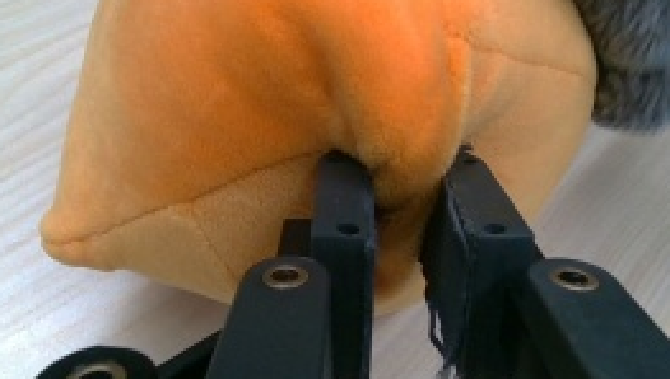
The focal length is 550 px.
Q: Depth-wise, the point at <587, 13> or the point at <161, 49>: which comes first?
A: the point at <161, 49>
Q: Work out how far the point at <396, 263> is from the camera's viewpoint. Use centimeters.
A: roughly 10.3 centimetres
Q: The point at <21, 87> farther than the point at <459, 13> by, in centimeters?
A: roughly 12.7 centimetres
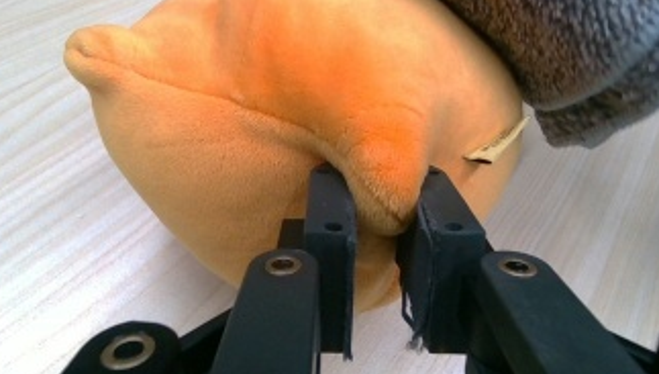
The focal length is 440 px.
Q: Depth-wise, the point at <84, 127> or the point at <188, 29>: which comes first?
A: the point at <188, 29>
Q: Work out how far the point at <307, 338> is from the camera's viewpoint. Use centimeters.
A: roughly 5.8 centimetres
